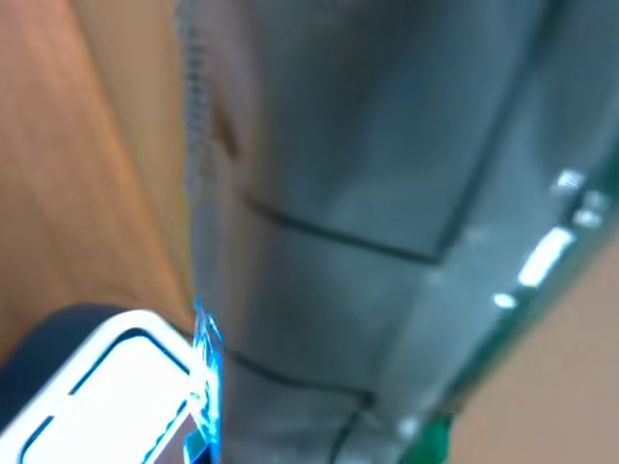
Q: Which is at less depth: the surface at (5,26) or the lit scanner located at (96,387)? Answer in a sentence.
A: Between the surface at (5,26) and the lit scanner located at (96,387), the lens is nearest to the lit scanner located at (96,387).
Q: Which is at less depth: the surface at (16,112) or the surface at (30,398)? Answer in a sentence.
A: Between the surface at (16,112) and the surface at (30,398), the lens is nearest to the surface at (30,398).
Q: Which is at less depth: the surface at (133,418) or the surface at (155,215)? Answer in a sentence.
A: Between the surface at (133,418) and the surface at (155,215), the lens is nearest to the surface at (133,418).
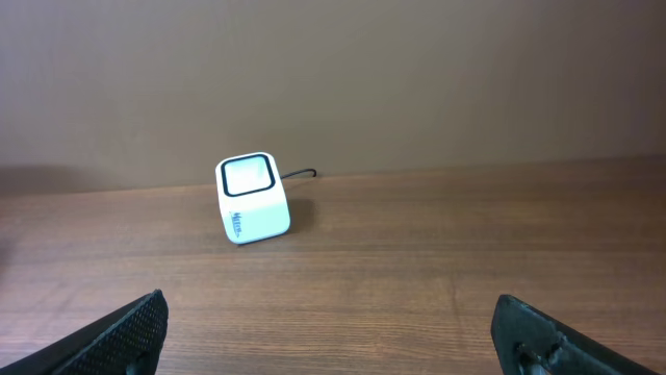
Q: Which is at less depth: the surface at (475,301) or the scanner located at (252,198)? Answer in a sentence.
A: Between the surface at (475,301) and the scanner located at (252,198), the lens is nearest to the surface at (475,301).
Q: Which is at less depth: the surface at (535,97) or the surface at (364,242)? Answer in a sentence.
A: Between the surface at (535,97) and the surface at (364,242), the lens is nearest to the surface at (364,242).
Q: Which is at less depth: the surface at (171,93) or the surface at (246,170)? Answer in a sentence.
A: Between the surface at (171,93) and the surface at (246,170), the lens is nearest to the surface at (246,170).
